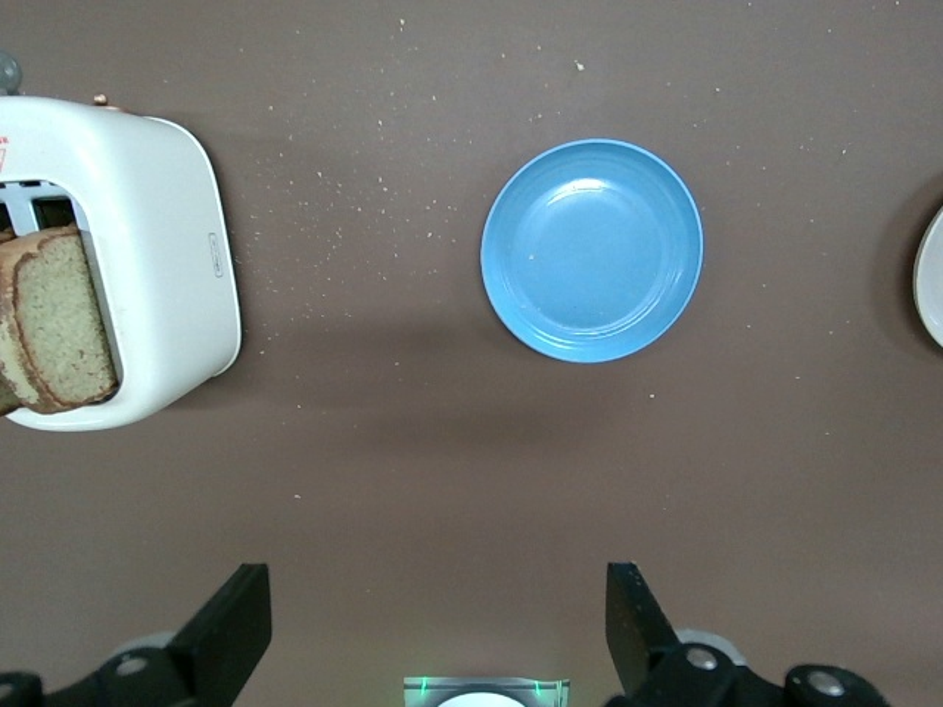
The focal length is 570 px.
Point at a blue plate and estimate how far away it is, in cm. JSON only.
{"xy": [594, 236], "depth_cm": 52.0}
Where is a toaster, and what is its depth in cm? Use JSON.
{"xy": [125, 176], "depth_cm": 37.1}
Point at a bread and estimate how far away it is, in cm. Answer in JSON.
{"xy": [56, 367], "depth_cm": 33.7}
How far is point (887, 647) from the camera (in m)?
0.659
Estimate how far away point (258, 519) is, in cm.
60.3
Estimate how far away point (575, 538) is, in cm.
61.4
